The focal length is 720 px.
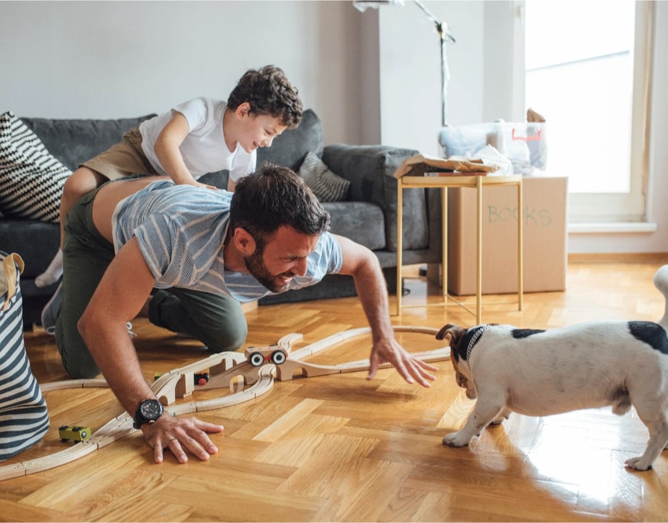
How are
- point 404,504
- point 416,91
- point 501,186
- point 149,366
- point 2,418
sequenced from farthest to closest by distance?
point 416,91 → point 501,186 → point 149,366 → point 2,418 → point 404,504

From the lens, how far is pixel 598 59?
3.74 m

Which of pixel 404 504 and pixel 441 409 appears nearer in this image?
pixel 404 504

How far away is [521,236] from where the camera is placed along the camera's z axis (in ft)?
8.40

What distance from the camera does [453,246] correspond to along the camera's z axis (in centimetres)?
289

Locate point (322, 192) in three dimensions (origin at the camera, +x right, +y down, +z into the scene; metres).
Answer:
(-0.05, -0.28, 2.93)

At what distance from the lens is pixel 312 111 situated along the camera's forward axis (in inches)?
130

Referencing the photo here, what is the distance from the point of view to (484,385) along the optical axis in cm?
128

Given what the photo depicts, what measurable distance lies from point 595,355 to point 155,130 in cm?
142

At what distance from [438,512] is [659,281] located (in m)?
0.55

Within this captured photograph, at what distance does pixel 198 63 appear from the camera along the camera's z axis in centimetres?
341

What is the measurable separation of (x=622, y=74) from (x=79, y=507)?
11.4ft

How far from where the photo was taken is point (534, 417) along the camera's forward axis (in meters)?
1.49

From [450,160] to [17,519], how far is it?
171 centimetres

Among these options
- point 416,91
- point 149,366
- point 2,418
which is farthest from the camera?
point 416,91

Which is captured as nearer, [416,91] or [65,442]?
[65,442]

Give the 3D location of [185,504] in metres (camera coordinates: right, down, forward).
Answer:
(-0.23, 0.39, 1.13)

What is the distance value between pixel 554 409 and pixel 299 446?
1.55ft

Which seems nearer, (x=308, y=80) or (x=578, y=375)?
(x=578, y=375)

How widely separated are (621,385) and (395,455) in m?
0.41

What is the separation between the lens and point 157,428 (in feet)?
4.34

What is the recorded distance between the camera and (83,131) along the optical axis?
2850 millimetres

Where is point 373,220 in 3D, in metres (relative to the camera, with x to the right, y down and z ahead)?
(0.15, -0.16, 2.75)
